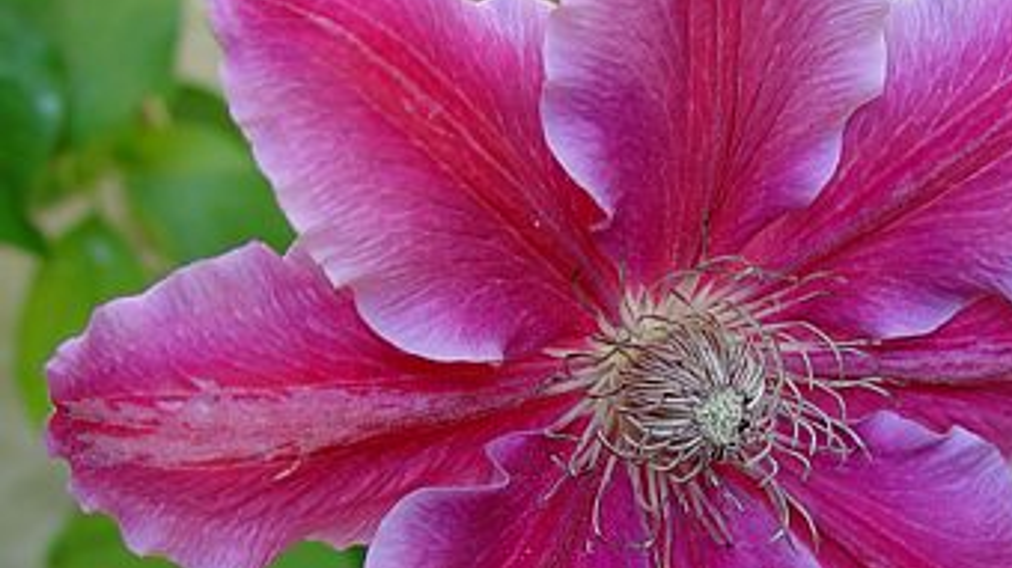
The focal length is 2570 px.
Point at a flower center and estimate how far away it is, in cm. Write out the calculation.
Pixel: (706, 399)
Edge pixels: (569, 456), (837, 346)
Size in the image = sqrt((837 - 569)**2 + (456 - 346)**2) = 290 px
Actual size ~ 3.2 cm
Depth = focal length * actual size / size in the image = 2570 * 3.2 / 290 = 28.4 cm
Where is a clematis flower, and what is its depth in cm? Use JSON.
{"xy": [668, 370], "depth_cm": 28.0}
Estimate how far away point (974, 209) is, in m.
0.27
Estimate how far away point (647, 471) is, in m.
0.28
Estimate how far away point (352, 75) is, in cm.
25.6
